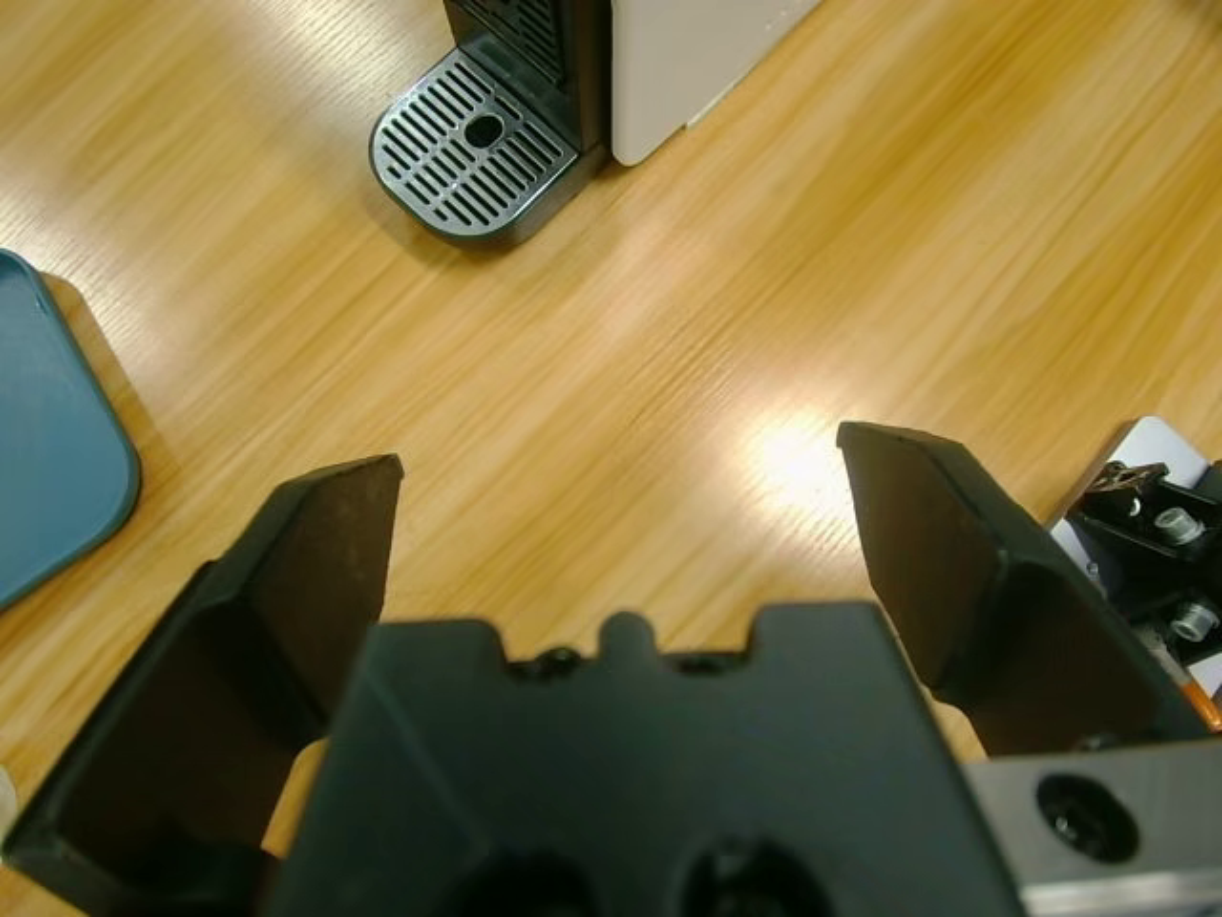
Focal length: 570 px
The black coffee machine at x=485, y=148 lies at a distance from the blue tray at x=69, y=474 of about 253 mm.
